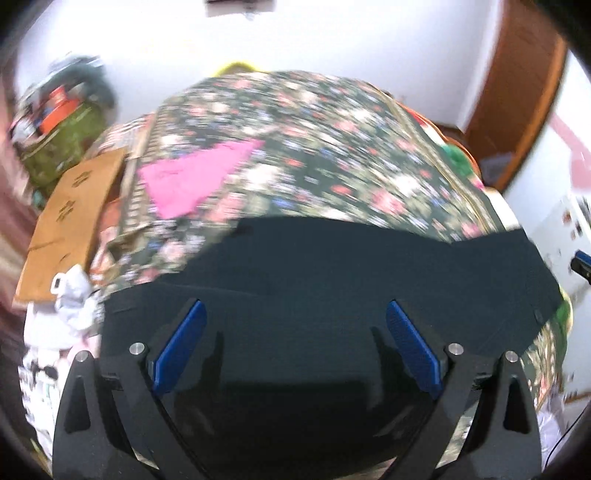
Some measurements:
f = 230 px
Question: Is the distance from the camera to point (195, 318) smaller than the distance from the camera to the floral bedspread located at (295, 147)? Answer yes or no.
Answer: yes

Question: Is the distance from the camera to point (331, 146) smaller than the distance from the camera to point (466, 127)? Answer yes or no.
Answer: yes

Question: Is the distance from the camera to point (110, 218) smaller than the distance from the camera to point (488, 210)? Answer yes or no.
Answer: no

Question: Is the distance from the camera to point (443, 230) smaller than the distance from the camera to point (327, 129)? Answer yes or no.
Answer: yes

Question: Calculate the distance from point (327, 129) to the floral bedspread located at (295, 147). Report lengths in meters. Digits only.
Answer: 0.151

Question: From point (331, 146), how far is point (466, 127)? Report lengths in meters. Digits only.
Answer: 2.284

Question: I need the actual distance from point (443, 230) to point (195, 318), not the on-screen one. Report lengths in meters. Digits only.
Answer: 0.340

